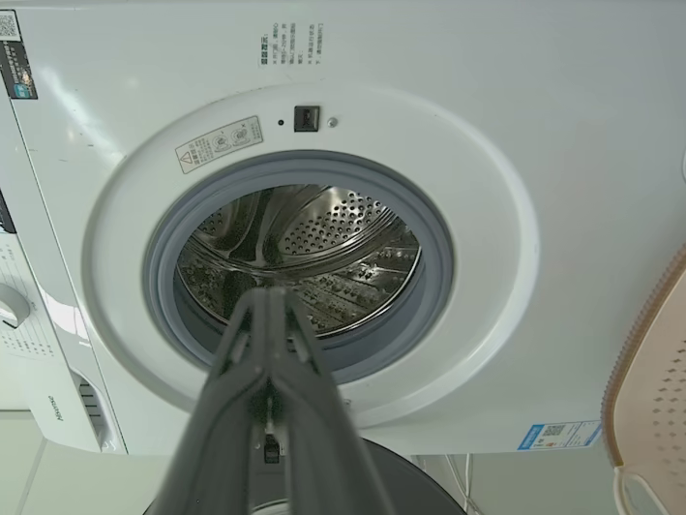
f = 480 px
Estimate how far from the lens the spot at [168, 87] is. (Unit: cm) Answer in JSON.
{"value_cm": 36.8}

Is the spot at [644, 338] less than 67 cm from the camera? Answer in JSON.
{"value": true}

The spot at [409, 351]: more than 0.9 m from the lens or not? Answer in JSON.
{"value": false}

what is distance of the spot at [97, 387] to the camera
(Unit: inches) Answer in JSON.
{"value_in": 22.4}

